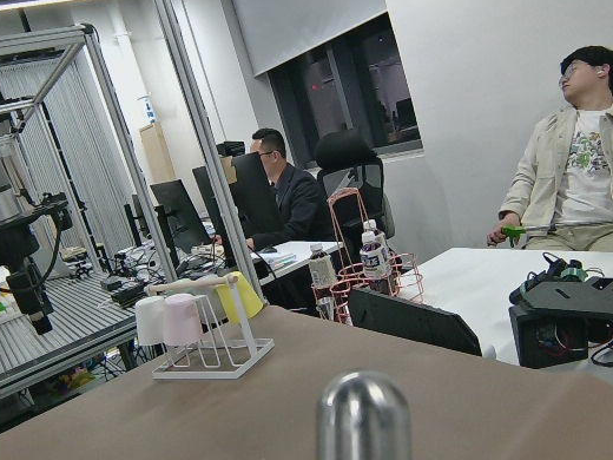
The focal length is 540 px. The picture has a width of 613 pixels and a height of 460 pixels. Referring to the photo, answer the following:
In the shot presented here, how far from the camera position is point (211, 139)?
130.2 cm

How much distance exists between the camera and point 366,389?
13.1 cm

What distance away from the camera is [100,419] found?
1007 mm

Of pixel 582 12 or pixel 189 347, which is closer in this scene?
pixel 189 347

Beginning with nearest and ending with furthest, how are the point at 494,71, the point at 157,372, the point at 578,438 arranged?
the point at 578,438 < the point at 157,372 < the point at 494,71

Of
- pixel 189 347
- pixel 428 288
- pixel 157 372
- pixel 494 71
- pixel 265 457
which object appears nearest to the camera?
pixel 265 457

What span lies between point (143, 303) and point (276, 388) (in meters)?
0.336

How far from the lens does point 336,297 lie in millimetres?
1293

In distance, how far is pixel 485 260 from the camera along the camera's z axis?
1525 mm

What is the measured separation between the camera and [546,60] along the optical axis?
7.556 ft

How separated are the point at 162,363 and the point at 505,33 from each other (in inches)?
81.74

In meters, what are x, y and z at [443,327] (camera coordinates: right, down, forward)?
(0.228, 0.161, 0.904)

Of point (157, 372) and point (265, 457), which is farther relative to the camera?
point (157, 372)

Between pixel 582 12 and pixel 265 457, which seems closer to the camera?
pixel 265 457

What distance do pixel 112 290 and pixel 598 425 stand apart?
2.013 meters

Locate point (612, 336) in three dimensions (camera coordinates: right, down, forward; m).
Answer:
(0.479, 0.167, 0.849)

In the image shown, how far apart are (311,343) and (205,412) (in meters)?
0.245

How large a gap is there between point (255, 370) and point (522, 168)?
4.774 ft

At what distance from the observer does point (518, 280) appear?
1315 millimetres

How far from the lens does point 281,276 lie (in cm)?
206.5

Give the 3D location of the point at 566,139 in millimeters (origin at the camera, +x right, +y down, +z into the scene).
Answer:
(887, -308, 1844)

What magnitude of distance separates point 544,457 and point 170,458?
0.510m

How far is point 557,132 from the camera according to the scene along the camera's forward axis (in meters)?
1.881
